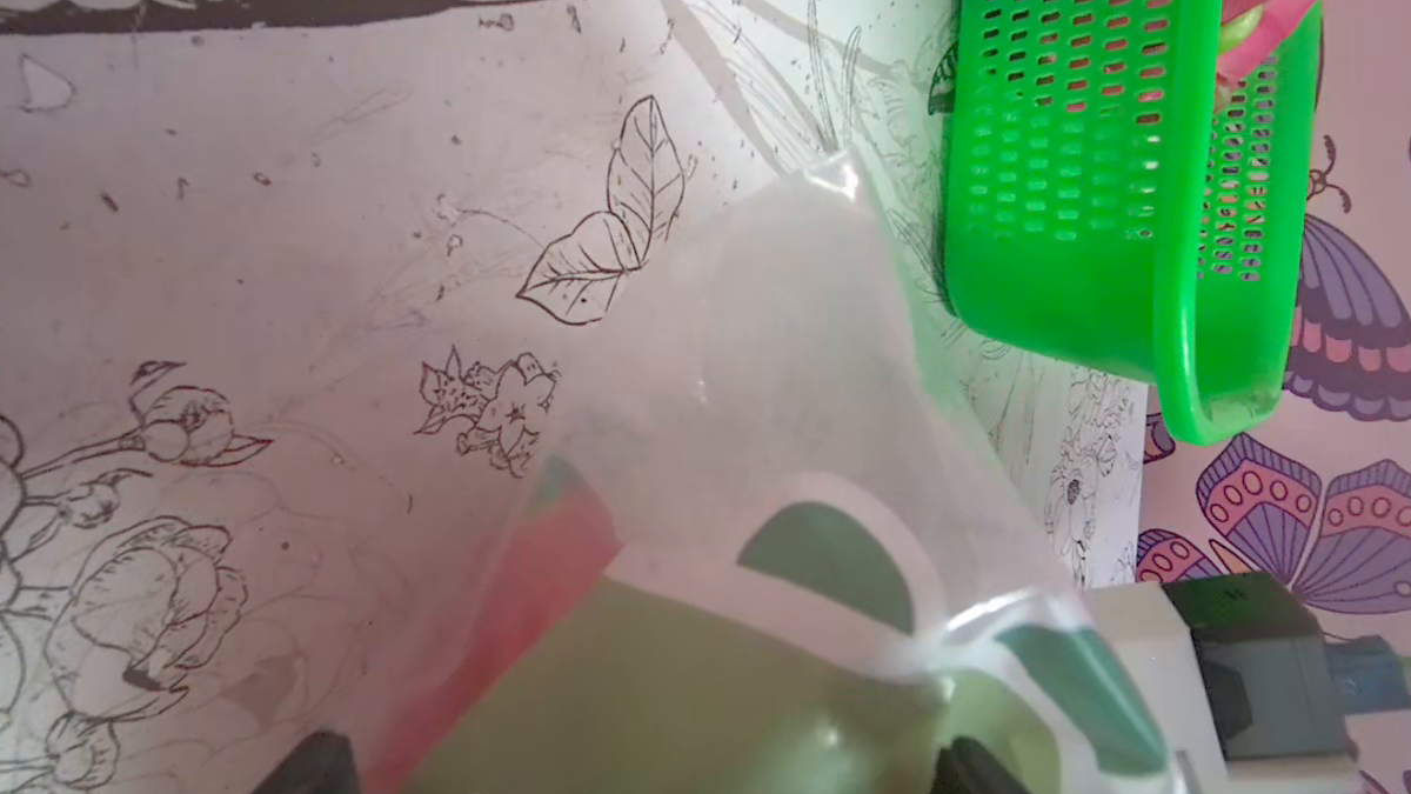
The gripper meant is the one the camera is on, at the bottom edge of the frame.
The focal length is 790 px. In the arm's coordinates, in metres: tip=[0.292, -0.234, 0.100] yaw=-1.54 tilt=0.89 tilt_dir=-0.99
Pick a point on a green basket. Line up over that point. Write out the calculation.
Green basket: pixel (1122, 192)
Where the gripper would land: (327, 590)
Offset right in the picture ≈ 0.237 m
Offset up in the picture ≈ 0.085 m
Picture right, in the arm's axes = (cos(yaw), sin(yaw)) = (cos(-1.54), sin(-1.54)) = (0.031, -1.000)
Picture up, in the arm's axes = (-sin(yaw), cos(yaw)) = (1.000, 0.031)
Move = offset right · picture right + offset up · picture up = 0.237 · (0.031, -1.000) + 0.085 · (1.000, 0.031) = (0.092, -0.234) m
Target = tip + move = (0.292, -0.234) + (0.092, -0.234) = (0.384, -0.468) m
Distance to move = √(0.092² + (-0.234)²) = 0.251 m
Lined up already (within 0.02 m)? 0.251 ≥ 0.02, so no
